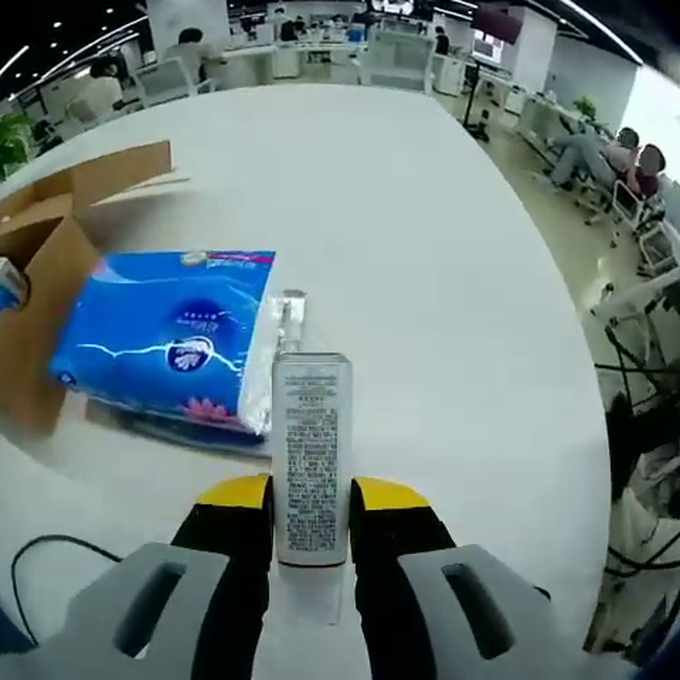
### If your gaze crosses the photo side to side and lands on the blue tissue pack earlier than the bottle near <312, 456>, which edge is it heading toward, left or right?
Right

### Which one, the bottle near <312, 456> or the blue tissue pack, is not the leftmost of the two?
The bottle

